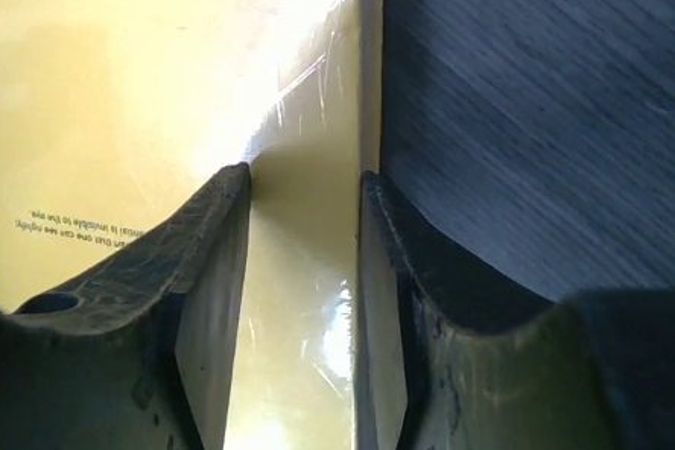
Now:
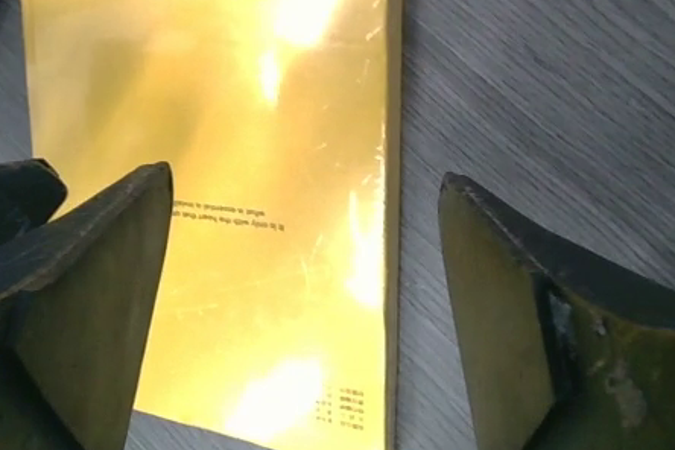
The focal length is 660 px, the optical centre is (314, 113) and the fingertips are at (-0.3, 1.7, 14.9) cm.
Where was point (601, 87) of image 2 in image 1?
[606, 82]
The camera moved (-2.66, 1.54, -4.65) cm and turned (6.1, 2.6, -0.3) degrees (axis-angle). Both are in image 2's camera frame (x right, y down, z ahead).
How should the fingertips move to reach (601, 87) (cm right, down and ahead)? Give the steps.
Match in image 1: (606, 82)
Lens distortion: small
Without the rotation = (606, 82) rotated by (-6.1, -2.6, 0.3) degrees = (571, 154)
Shift in y = 154 - 87 = 67 px
Pixels from centre = 154 - 113 = 41 px
Depth = (focal length × move down - pixels from centre × move ahead) / shift = (660 × 1.54 - 41 × (-4.65)) / 67 = (1016.4 - (-190.65)) / 67 = 1207.05 / 67 = 18.0 cm
Right of the camera = (x - centre x) × depth / focal length = (601 - 314) × 18.0 / 660 = 7.8 cm
Down from the camera = (y - centre y) × depth / focal length = (87 - 113) × 18.0 / 660 = -0.7 cm
Offset = (right, down, depth) - fingertips = (7.8, -0.7, 18.0) - (-0.3, 1.7, 14.9) = (8.1, -2.4, 3.1) cm
Is that point where the fingertips would close? no
